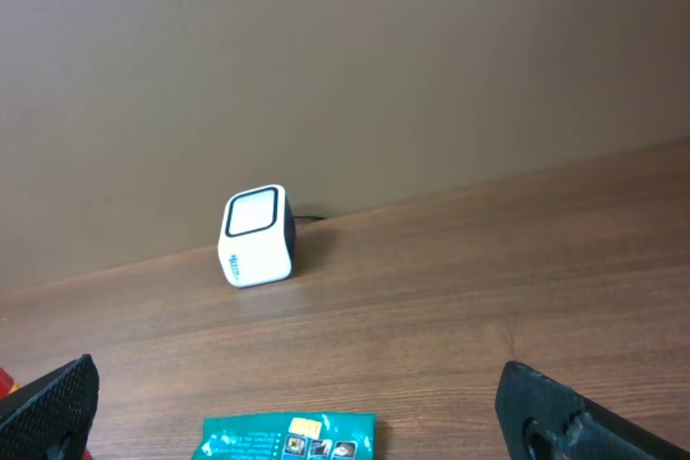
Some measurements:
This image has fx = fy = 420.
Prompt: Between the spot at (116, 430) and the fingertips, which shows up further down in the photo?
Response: The spot at (116, 430).

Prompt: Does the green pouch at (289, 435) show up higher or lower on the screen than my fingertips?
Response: Lower.

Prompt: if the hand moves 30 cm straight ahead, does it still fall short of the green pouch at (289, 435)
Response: Nope.

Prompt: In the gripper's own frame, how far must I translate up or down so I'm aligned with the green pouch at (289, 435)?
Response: 17.4 cm down.

